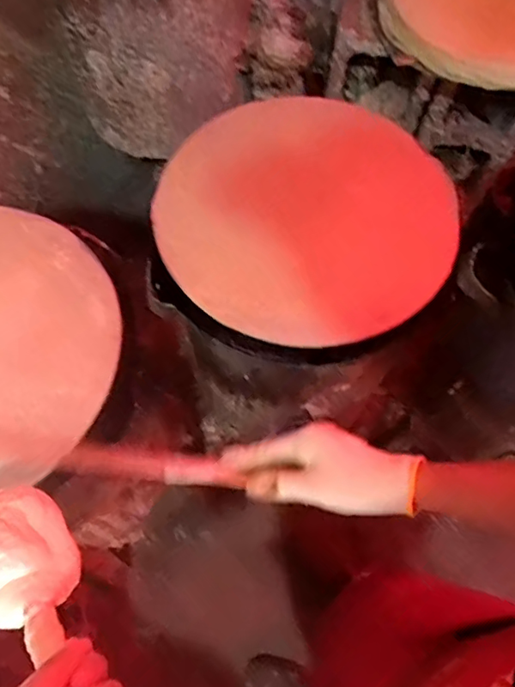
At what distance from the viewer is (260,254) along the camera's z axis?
0.64 m

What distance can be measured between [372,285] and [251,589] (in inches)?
35.68

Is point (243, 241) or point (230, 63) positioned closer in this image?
point (243, 241)

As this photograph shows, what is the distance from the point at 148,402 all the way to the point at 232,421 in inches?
6.06

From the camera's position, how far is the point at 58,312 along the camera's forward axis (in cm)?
58.6

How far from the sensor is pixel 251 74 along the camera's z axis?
1.01 meters

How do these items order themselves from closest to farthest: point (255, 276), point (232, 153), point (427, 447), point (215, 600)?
1. point (255, 276)
2. point (232, 153)
3. point (427, 447)
4. point (215, 600)

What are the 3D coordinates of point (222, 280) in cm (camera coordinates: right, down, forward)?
(-4.0, -7.3, 61.5)

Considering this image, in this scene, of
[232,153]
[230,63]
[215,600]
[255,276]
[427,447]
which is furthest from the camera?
[215,600]

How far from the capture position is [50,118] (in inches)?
48.11

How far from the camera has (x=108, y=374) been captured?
556 millimetres

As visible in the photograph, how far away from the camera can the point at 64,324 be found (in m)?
0.58

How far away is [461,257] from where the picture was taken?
780 mm

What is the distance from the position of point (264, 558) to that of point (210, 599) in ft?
0.52

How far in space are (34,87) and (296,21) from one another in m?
0.58

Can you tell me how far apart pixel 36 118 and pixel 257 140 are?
2.393 ft

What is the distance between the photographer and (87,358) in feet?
1.85

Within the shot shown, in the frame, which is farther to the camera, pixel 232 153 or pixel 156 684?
pixel 156 684

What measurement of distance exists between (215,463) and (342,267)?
285mm

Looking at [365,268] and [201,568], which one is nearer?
[365,268]

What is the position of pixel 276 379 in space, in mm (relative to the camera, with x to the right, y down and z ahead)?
(26, 50, 722)

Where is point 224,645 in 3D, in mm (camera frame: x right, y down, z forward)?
(-76, 697, 1226)

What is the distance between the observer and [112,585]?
118.4cm
